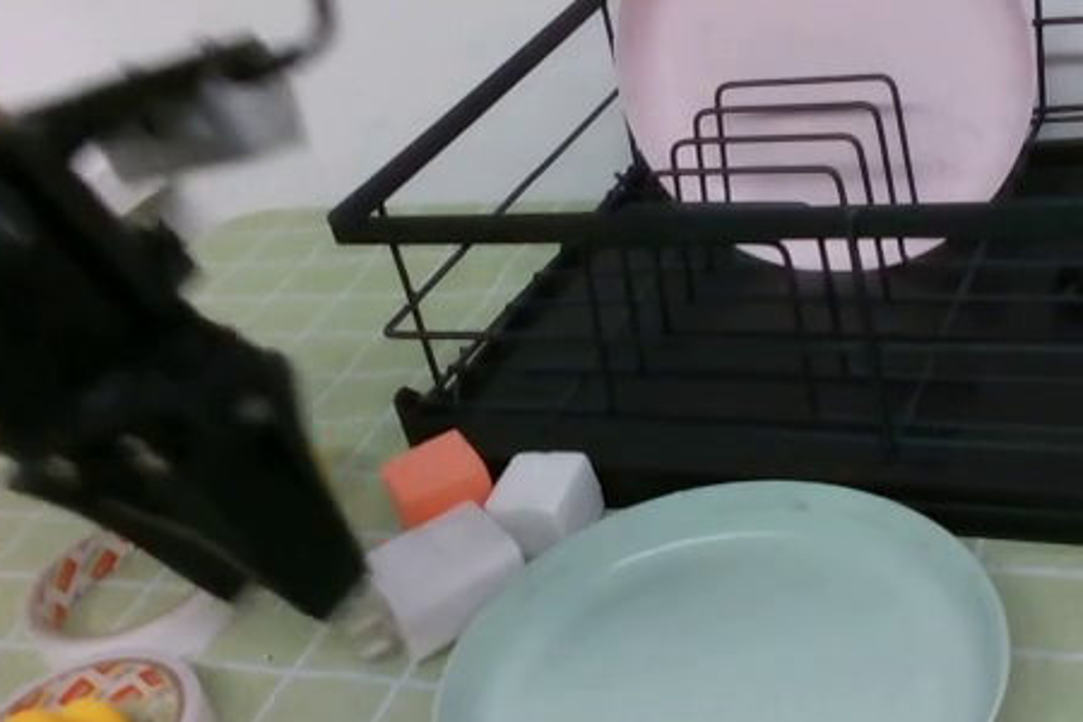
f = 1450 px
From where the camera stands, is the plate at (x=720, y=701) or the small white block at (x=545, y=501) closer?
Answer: The plate.
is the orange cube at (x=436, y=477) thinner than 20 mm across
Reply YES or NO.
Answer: NO.
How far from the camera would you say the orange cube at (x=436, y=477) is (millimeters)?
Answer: Approximately 565 mm.
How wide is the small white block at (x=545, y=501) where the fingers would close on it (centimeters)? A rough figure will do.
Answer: Approximately 4 cm.
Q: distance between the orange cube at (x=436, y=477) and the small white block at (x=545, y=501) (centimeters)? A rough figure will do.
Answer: Approximately 5 cm.
